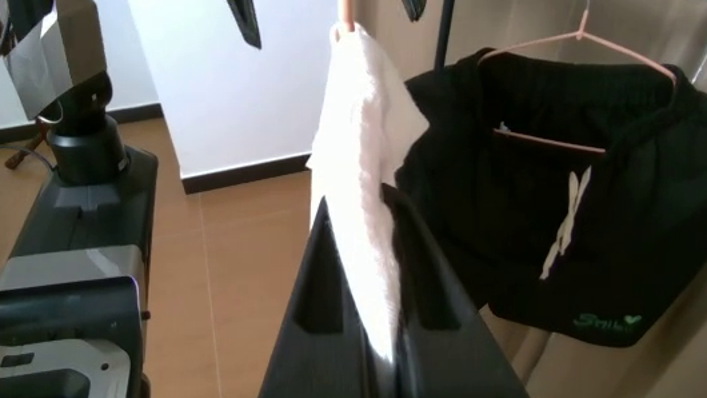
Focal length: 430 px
Figure out whether the spot at x=223, y=309 or the spot at x=658, y=26 is nearer the camera.
The spot at x=658, y=26

Between the spot at x=195, y=123 and the spot at x=571, y=215, what's closest to the camera?
The spot at x=571, y=215

Taking 0.3 m as the threshold, is the spot at x=692, y=207 beyond it from the camera? Return a boolean.
True

Could you estimate how far the spot at x=100, y=227 is from the camera (metres)? Roughly is fine.
0.52 m

Say the depth of the spot at x=579, y=110. Use metres. Roughly is fine.
0.54 m

